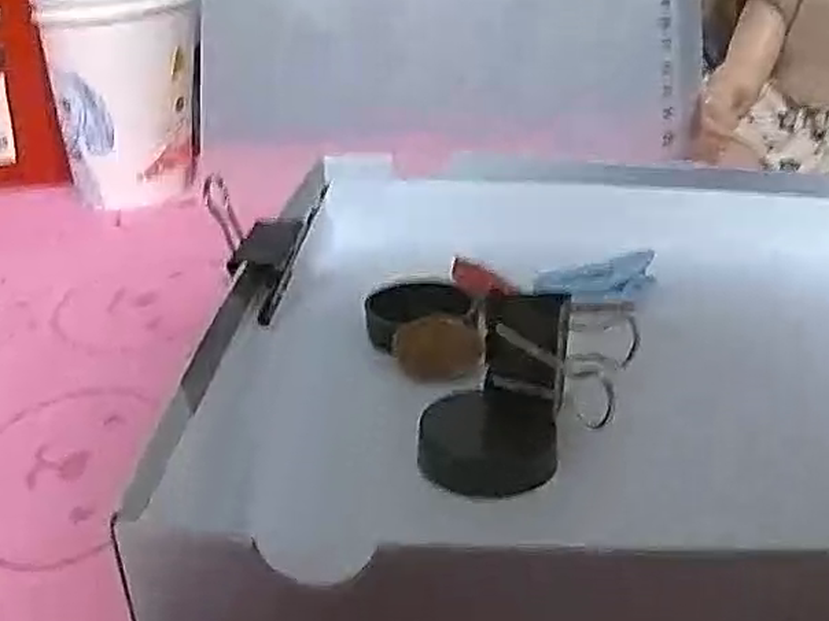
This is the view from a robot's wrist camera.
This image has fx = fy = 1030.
Q1. Does the black round disc located at [483, 443] stretch wider than 6 cm? Return JSON.
A1. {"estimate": false}

Q2. How far is the shallow grey box from me, looking through this camera? Use centimeters. Return JSON.
A2. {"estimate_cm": 24.1}

